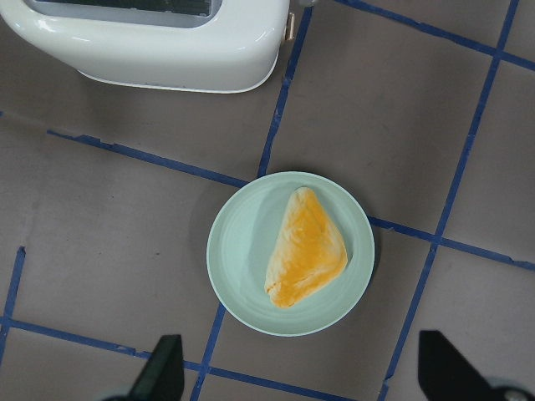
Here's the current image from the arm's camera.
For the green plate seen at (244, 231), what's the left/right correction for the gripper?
Close to 4.3 cm left.
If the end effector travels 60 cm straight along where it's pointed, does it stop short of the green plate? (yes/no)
No
